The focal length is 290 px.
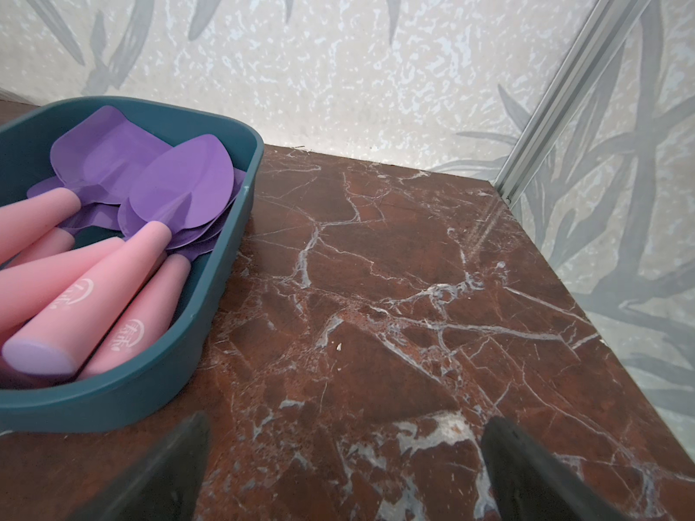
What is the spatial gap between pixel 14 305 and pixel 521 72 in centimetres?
53.9

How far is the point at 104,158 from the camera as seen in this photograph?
9.41 inches

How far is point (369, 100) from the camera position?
1.333 feet

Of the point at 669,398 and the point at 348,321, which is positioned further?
the point at 669,398

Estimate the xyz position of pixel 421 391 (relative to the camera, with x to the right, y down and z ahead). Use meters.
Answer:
(0.050, 0.083, 0.200)

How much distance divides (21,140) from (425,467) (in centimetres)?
33.4

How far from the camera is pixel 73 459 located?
0.140m

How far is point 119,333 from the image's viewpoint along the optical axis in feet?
0.479

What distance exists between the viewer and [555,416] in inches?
8.18

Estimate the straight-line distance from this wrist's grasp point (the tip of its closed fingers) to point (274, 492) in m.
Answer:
0.087

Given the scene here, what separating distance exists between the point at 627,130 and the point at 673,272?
156mm

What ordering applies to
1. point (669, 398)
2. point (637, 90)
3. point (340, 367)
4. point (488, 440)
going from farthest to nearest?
point (637, 90) → point (669, 398) → point (340, 367) → point (488, 440)

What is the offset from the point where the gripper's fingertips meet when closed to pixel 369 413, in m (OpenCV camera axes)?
(0.014, 0.039, 0.089)

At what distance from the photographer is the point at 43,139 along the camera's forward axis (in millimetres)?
217

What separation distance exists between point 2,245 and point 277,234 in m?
0.171

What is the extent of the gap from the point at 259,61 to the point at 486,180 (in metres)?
0.354

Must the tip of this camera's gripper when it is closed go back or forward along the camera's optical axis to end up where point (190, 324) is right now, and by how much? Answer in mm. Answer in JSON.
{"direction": "forward", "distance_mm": 33}

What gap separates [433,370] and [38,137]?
33.1 centimetres

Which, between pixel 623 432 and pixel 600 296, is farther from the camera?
pixel 600 296

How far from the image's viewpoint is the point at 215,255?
0.517 ft

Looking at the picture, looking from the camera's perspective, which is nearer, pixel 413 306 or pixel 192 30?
pixel 413 306

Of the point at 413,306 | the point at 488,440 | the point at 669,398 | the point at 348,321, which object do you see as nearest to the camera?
the point at 488,440

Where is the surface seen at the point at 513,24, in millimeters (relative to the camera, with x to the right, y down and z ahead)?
(206, -274, 368)

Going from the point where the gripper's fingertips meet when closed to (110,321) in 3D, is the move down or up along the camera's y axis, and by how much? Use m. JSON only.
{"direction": "up", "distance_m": 0.023}

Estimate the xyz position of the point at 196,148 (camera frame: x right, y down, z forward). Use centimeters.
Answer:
(-13.5, -9.3, 25.9)

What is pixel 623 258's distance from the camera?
1.080ft

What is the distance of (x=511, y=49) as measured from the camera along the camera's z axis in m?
0.384
